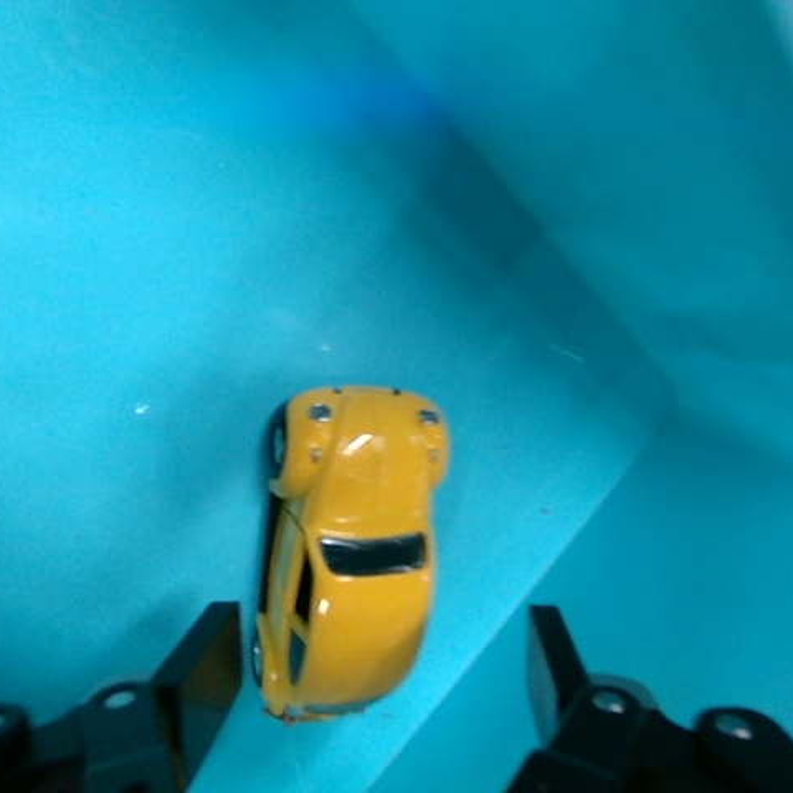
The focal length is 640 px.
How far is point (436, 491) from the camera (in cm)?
22.2
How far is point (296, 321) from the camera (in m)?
0.183
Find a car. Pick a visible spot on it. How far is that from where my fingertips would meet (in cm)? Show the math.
Where the fingertips would meet: pixel (389, 631), depth ≈ 16.4 cm
Car: pixel (349, 546), depth ≈ 15.0 cm
Ahead = object depth − fingertip depth = 15.0 − 16.4 = -1.4 cm
Right of the fingertips ≈ -0.9 cm
Down from the fingertips ≈ -2.5 cm
Distance = √(ahead² + right² + down²) = √((-1.4)² + (-0.9)² + (-2.5)²) = 3.0 cm
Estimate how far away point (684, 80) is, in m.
0.109
